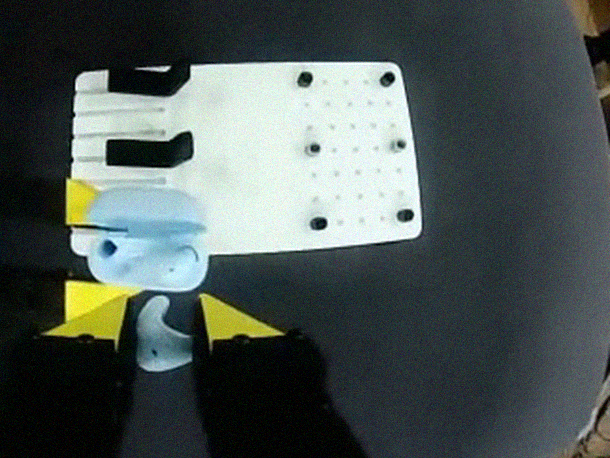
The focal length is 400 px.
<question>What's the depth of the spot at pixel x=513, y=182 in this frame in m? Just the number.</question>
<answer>0.39</answer>
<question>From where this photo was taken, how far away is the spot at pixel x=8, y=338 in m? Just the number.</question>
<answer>0.27</answer>
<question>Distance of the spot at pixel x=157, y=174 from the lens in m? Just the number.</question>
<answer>0.30</answer>
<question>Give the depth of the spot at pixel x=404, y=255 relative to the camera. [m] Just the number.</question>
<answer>0.35</answer>
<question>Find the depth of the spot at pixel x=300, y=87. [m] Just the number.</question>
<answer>0.33</answer>
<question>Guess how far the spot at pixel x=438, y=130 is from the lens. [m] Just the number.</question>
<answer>0.36</answer>
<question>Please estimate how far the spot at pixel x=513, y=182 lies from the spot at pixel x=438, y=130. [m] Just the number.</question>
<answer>0.11</answer>
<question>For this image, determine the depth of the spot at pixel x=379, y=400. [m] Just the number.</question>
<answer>0.35</answer>
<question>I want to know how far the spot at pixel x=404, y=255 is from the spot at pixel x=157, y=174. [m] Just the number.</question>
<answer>0.22</answer>
